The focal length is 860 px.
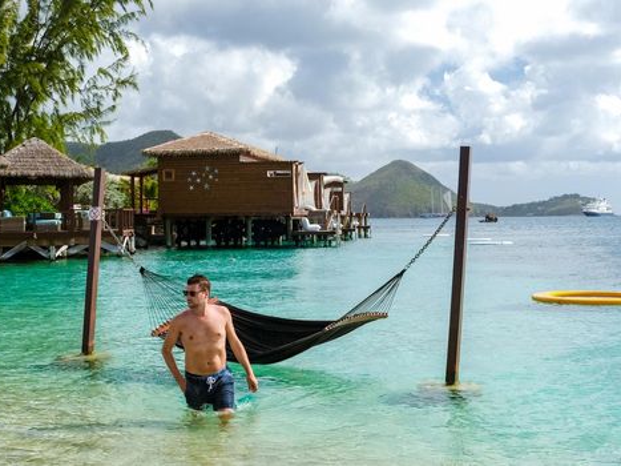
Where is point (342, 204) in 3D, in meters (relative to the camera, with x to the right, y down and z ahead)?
(2.03, -1.82, 54.53)

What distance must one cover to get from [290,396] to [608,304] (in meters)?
9.63

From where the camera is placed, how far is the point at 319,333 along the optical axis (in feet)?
25.6

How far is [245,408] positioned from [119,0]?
3219 cm

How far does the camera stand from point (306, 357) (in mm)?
10455

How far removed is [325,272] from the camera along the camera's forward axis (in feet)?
81.2

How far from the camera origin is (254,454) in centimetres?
610

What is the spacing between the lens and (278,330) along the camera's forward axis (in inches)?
317

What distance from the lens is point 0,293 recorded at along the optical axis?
1764 centimetres

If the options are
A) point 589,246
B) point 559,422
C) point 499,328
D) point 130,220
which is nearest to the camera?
point 559,422

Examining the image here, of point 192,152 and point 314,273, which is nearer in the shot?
point 314,273

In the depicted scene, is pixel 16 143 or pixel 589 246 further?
pixel 589 246

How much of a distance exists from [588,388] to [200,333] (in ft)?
14.9

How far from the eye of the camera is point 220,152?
34.9m

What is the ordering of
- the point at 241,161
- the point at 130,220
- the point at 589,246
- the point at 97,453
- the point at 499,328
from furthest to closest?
the point at 589,246, the point at 241,161, the point at 130,220, the point at 499,328, the point at 97,453

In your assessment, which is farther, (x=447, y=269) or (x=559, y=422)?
(x=447, y=269)

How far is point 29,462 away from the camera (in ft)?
19.1

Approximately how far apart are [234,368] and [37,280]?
12635mm

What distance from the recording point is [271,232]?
39.9 metres

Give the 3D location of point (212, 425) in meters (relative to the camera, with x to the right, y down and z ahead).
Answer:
(-0.78, 1.53, 6.80)

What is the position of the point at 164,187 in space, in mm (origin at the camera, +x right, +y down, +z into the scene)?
(-6212, -1948, 36181)

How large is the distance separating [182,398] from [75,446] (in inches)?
68.0

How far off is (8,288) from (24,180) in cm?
1085
